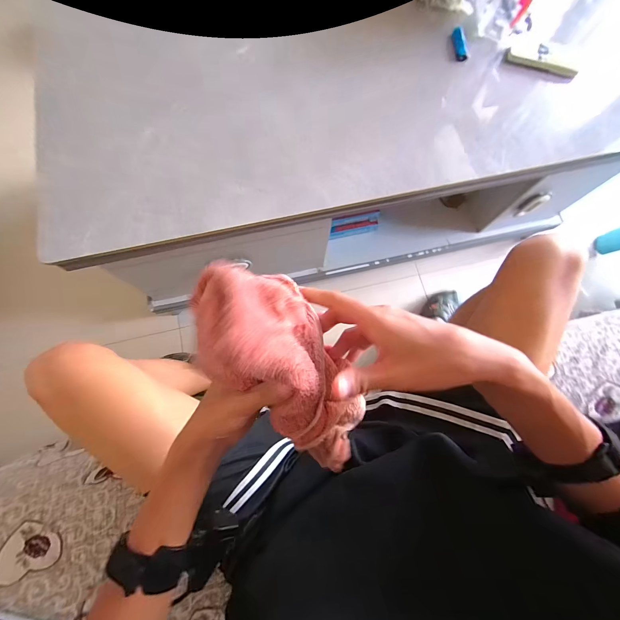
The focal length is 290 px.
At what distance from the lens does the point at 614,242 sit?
101.3 centimetres

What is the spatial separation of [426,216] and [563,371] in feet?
1.719

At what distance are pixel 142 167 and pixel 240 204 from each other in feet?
0.611

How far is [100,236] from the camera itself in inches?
19.47

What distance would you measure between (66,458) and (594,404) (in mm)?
908

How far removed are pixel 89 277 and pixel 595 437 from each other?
1387 millimetres

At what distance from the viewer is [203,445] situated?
0.261m

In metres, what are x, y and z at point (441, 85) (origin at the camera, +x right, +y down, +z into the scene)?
(0.264, -0.451, 0.594)

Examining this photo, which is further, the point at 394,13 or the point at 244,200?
the point at 394,13

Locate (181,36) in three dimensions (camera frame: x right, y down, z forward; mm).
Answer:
(-248, -529, 570)

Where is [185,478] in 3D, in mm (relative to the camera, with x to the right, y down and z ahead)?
(-112, 151, 265)

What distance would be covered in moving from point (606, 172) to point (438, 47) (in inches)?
20.53

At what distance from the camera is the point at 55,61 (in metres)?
0.509

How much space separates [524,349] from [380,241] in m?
0.537

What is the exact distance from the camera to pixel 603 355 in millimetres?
538

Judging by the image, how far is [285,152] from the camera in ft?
1.814

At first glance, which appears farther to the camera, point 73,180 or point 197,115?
point 197,115

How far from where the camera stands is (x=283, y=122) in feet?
1.865

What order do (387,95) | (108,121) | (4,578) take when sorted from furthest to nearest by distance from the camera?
(387,95)
(108,121)
(4,578)

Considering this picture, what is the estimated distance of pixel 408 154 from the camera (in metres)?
0.552

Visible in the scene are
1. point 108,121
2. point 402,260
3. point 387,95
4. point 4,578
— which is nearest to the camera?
point 4,578

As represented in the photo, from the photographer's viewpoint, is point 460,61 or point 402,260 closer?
point 460,61

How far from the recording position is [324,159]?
0.552 m
